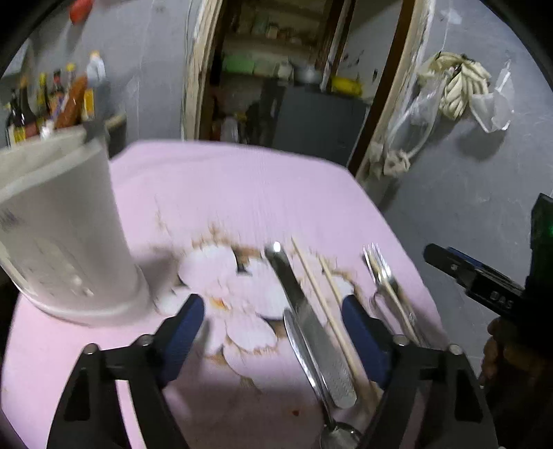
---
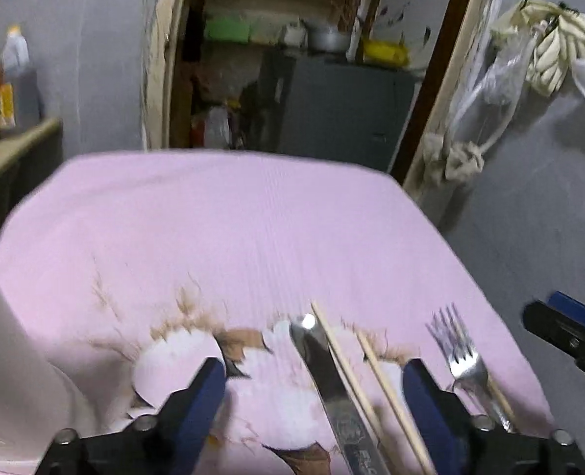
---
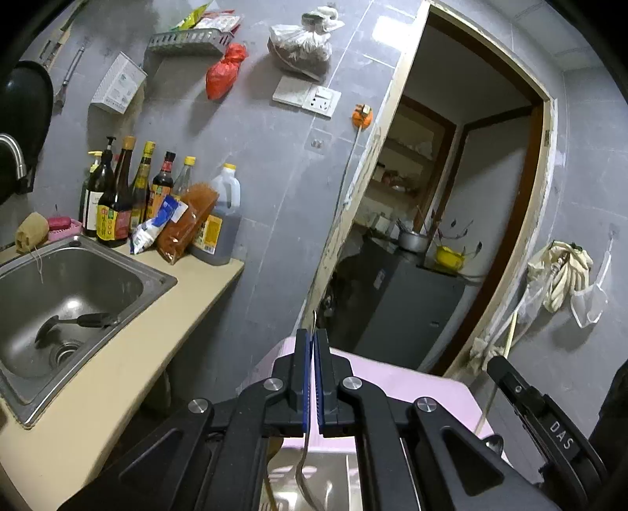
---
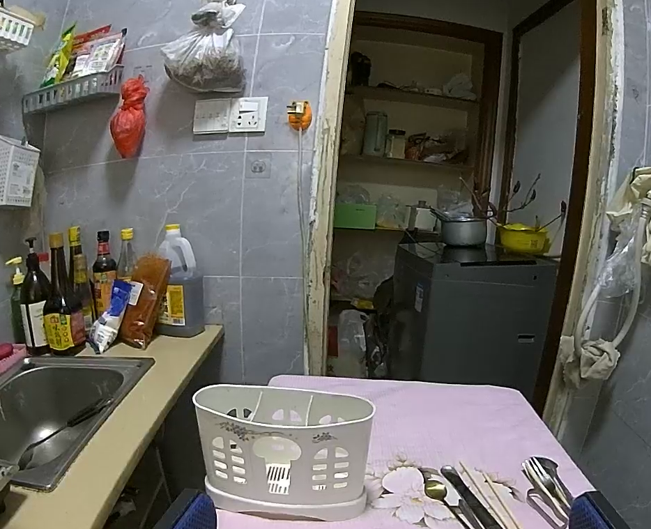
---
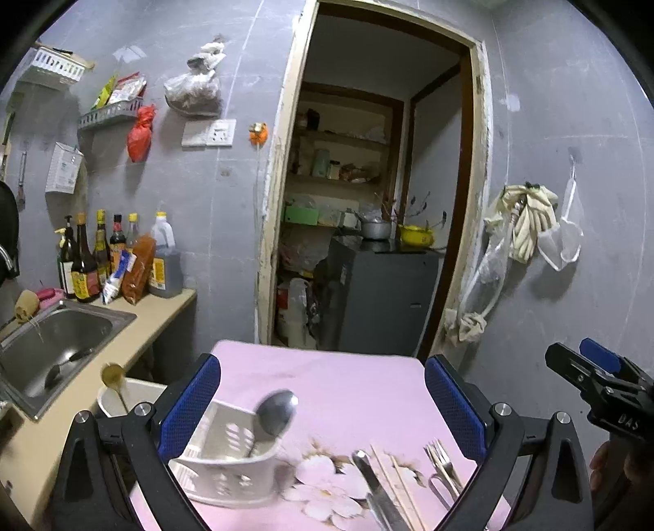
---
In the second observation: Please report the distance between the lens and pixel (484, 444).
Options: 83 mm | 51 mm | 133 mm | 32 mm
51 mm
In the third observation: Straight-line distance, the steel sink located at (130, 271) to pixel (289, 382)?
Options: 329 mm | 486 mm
486 mm
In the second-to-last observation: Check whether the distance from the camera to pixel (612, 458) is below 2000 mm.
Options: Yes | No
Yes
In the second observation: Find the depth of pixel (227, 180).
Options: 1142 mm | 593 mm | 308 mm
308 mm
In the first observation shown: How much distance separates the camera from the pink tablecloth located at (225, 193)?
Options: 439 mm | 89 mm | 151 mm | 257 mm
257 mm
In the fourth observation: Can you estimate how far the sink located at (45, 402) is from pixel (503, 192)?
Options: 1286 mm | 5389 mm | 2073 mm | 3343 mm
2073 mm
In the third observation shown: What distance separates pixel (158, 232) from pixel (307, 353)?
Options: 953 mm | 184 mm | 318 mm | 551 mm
551 mm
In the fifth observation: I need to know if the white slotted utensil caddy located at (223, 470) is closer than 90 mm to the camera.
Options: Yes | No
No
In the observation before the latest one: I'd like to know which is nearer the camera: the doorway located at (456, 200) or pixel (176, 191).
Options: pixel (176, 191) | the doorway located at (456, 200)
pixel (176, 191)
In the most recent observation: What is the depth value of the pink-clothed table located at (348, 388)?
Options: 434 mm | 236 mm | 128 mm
434 mm
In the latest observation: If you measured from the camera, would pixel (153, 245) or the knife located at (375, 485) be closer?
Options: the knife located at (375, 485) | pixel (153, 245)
the knife located at (375, 485)
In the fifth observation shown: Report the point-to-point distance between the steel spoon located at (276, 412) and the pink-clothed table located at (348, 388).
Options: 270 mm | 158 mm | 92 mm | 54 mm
270 mm
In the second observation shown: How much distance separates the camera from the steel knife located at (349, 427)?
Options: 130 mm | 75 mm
130 mm
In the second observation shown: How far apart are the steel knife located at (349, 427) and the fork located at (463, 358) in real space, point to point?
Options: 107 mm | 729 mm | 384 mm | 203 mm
107 mm
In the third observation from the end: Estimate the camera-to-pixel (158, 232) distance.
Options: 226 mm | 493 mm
493 mm
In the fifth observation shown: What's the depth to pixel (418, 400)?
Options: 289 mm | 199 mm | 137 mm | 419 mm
419 mm
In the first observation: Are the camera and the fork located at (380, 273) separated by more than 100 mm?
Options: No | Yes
Yes
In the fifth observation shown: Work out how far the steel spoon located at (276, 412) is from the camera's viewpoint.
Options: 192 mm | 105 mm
192 mm
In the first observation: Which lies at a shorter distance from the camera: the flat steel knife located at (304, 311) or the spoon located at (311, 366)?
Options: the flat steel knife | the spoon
the spoon
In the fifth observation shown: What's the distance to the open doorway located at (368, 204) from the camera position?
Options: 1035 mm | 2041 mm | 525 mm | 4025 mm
2041 mm
